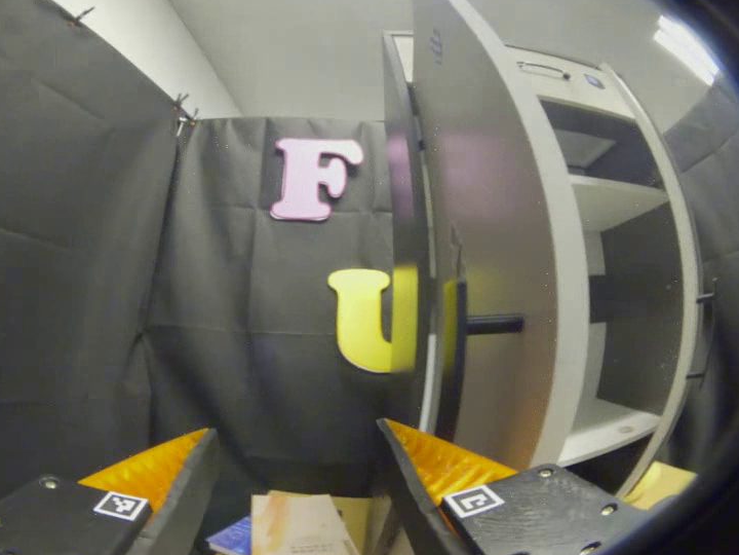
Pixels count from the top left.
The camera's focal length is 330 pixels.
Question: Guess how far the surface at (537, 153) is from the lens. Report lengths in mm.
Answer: ~127mm

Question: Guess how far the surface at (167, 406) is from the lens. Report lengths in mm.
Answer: ~778mm

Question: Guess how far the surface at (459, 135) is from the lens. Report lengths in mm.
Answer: ~245mm

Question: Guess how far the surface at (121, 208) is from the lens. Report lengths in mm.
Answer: ~708mm

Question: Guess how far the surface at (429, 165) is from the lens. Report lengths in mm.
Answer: ~394mm

